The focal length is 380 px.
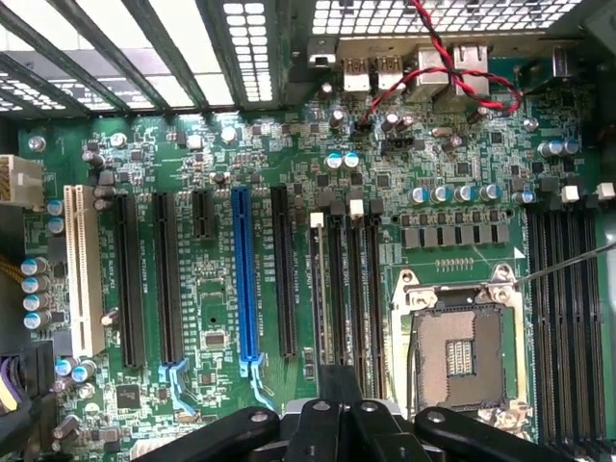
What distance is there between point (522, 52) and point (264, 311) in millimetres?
191

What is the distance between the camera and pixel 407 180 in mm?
211

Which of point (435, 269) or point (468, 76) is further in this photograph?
point (435, 269)

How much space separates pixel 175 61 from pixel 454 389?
0.214 meters

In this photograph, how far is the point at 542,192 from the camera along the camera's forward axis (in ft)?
0.691

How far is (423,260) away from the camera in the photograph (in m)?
0.211

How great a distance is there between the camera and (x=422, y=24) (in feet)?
0.544

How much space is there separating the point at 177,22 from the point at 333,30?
0.073m

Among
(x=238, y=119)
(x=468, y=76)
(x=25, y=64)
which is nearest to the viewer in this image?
(x=25, y=64)

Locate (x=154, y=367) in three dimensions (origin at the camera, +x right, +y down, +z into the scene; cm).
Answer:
(-8.2, 7.1, 20.3)

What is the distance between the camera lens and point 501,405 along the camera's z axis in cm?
21.0

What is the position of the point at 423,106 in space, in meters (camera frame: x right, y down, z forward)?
(0.065, -0.072, 0.211)

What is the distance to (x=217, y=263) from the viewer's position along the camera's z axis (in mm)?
205

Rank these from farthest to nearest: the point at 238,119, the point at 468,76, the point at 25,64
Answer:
the point at 238,119 → the point at 468,76 → the point at 25,64

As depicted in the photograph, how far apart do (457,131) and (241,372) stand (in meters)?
0.176

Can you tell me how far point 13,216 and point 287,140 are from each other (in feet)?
0.485

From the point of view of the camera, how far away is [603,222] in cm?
21.6

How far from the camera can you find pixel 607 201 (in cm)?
20.1

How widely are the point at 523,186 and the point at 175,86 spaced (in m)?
0.191

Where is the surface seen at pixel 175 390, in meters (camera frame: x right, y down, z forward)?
(-0.066, 0.078, 0.189)

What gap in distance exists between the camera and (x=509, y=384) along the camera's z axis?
214 millimetres

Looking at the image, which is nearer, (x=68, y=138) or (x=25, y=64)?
(x=25, y=64)

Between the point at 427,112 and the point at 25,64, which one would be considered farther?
the point at 427,112
